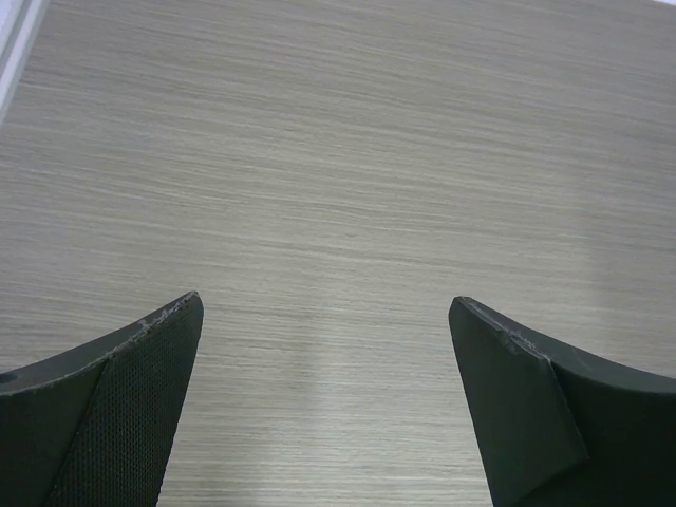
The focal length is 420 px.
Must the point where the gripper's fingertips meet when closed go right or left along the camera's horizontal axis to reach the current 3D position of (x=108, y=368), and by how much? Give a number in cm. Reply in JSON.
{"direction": "left", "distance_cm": 4.5}

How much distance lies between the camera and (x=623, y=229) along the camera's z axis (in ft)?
1.578

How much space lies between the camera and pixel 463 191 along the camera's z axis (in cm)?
45.6

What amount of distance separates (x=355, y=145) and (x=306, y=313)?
191 mm

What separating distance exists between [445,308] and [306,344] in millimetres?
141

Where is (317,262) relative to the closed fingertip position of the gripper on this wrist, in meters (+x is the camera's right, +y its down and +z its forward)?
(-0.017, -0.012, 0.250)

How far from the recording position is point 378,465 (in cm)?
35.2

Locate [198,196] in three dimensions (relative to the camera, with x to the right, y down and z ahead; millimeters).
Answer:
(-136, -57, 398)

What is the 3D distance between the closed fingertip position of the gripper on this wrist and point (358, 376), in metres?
0.242

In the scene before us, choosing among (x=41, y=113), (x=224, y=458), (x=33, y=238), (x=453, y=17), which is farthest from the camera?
(x=453, y=17)

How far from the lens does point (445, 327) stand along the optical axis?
40.2cm

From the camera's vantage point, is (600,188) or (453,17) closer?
(600,188)

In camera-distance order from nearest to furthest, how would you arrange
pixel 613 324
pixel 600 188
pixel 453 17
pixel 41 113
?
pixel 41 113 < pixel 613 324 < pixel 600 188 < pixel 453 17

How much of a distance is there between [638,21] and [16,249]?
2.750 ft

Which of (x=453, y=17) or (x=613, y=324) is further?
(x=453, y=17)

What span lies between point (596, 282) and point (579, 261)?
1.12 inches

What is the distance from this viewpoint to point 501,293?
16.74 inches

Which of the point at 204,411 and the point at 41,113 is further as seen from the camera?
the point at 41,113

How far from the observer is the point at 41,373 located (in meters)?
0.080

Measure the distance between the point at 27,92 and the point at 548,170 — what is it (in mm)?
562

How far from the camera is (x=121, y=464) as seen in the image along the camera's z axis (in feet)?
0.304

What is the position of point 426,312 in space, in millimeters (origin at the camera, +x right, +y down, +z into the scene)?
(85, 55, 404)

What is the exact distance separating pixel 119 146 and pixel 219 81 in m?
0.124

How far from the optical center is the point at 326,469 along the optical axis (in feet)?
1.130

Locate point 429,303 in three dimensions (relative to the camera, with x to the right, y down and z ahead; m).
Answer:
(0.089, 0.047, 0.407)

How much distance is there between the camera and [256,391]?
1.159 ft

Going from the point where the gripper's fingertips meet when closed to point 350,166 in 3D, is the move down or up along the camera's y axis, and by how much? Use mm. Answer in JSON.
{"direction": "up", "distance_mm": 113}
